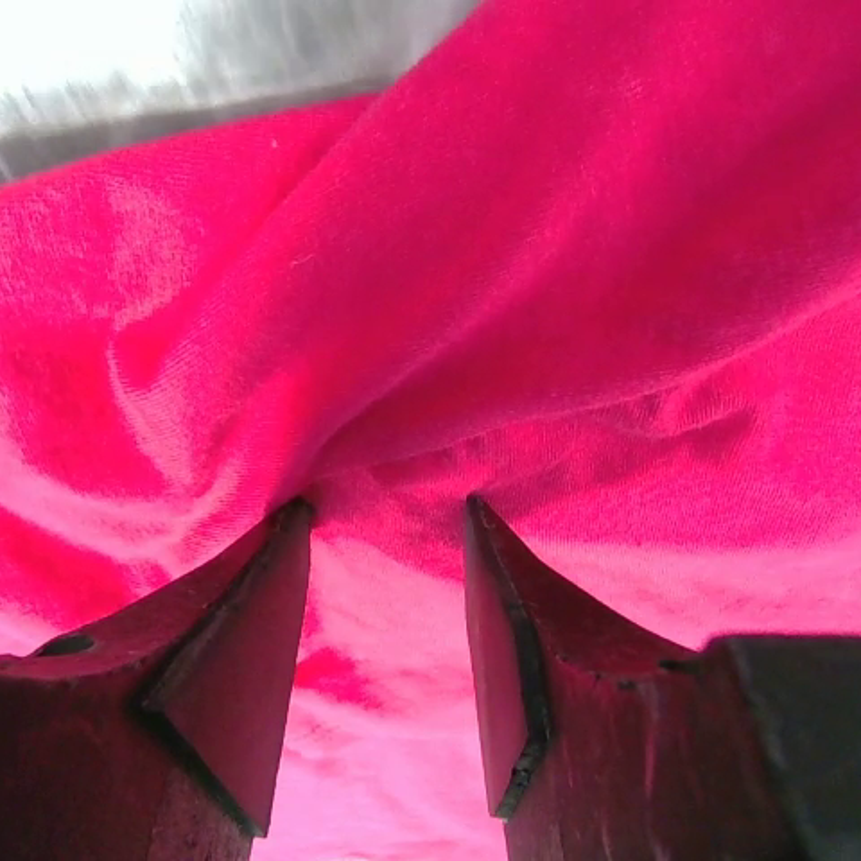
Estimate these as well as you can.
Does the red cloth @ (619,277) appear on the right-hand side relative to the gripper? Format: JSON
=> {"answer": true}
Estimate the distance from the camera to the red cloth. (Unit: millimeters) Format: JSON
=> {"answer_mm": 104}
